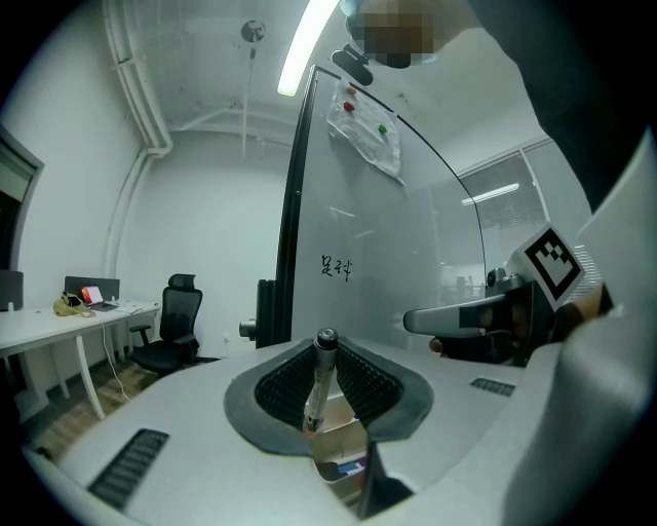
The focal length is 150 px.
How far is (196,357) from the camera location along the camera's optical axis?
1.349 m

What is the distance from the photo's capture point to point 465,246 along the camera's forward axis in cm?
51.2

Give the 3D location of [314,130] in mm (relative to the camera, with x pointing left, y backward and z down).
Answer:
(22, -210, -219)

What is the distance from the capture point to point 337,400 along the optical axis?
171 mm

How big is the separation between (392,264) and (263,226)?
6.600 feet

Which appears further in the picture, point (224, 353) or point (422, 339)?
point (224, 353)

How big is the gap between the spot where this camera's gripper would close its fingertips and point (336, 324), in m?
0.090

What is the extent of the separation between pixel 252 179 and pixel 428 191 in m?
2.304

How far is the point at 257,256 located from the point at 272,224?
0.487 metres

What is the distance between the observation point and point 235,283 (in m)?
1.715

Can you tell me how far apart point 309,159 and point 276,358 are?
238 millimetres

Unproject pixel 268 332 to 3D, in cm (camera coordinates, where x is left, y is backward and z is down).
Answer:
(6.1, -14.6, 7.2)

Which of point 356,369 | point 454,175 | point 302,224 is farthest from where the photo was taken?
point 454,175

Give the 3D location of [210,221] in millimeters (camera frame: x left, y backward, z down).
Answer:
(1461, -1634, -521)

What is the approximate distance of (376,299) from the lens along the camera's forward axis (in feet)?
0.765

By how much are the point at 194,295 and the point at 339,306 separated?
165.8 centimetres

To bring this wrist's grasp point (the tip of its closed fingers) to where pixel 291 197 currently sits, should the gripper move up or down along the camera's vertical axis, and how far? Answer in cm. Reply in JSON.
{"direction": "up", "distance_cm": 13.5}

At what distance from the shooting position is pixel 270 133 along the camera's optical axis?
6.252 ft

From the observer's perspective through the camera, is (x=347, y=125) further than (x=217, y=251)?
No

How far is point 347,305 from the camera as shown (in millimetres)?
207

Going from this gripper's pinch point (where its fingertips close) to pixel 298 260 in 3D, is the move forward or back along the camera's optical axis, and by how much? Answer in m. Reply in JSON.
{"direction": "forward", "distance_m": 0.070}

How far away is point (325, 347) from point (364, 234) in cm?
18.0

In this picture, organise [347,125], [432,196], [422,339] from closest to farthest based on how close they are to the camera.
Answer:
[347,125]
[422,339]
[432,196]

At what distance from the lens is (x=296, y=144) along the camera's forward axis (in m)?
0.192

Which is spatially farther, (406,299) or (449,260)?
(449,260)

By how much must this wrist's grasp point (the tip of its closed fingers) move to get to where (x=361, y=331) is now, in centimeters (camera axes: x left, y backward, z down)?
(-4.2, -10.4, 4.8)

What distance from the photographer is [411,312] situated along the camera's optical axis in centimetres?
15.1
